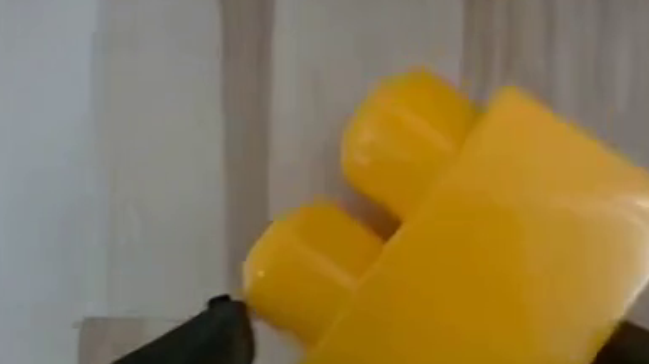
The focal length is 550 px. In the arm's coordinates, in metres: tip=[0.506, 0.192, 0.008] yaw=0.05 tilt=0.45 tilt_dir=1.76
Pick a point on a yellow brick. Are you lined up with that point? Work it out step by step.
Yellow brick: pixel (472, 329)
Going straight down, the gripper lands at: (408, 323)
Gap right in the picture ≈ 0.009 m
Gap up in the picture ≈ 0.002 m
Picture right, in the arm's axes = (cos(yaw), sin(yaw)) = (cos(0.05), sin(0.05)) = (0.999, 0.050)
Picture up, in the arm's axes = (-sin(yaw), cos(yaw)) = (-0.050, 0.999)
Move = gap right · picture right + gap up · picture up = 0.009 · (0.999, 0.050) + 0.002 · (-0.050, 0.999) = (0.009, 0.002) m
Goal = tip + move = (0.506, 0.192) + (0.009, 0.002) = (0.515, 0.194) m
Length of the move = √(0.009² + 0.002²) = 0.009 m
Lined up (within 0.02 m)? 0.009 < 0.02, so yes
